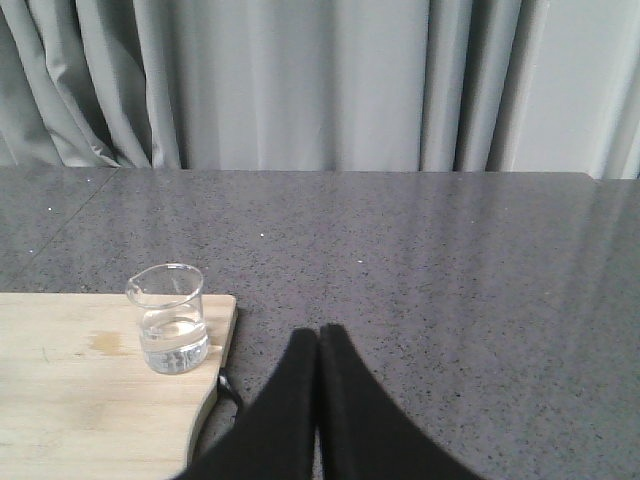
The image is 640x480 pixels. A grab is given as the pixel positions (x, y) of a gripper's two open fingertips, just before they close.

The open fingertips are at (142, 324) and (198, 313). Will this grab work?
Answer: No

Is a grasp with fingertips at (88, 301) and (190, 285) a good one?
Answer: No

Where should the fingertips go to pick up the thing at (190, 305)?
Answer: [[115, 330], [222, 308]]

